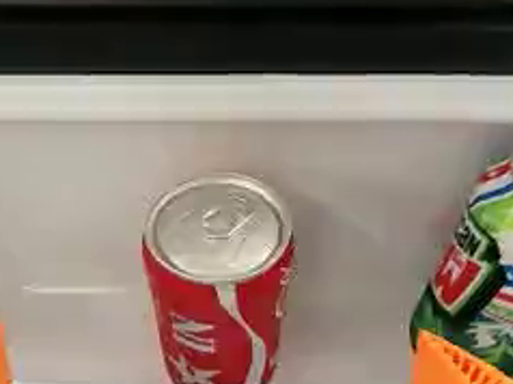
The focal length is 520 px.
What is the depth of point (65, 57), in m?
0.176
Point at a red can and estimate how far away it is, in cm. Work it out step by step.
Position in the image: (220, 238)
Opposite edges: (149, 281), (287, 281)
Size in the image = 287 − 149 = 138 px
Real size ≈ 5.0 cm
Depth = focal length × real size ÷ size in the image = 520 × 5.0 ÷ 138 = 18.8 cm
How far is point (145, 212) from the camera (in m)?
0.236
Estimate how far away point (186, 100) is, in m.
0.180
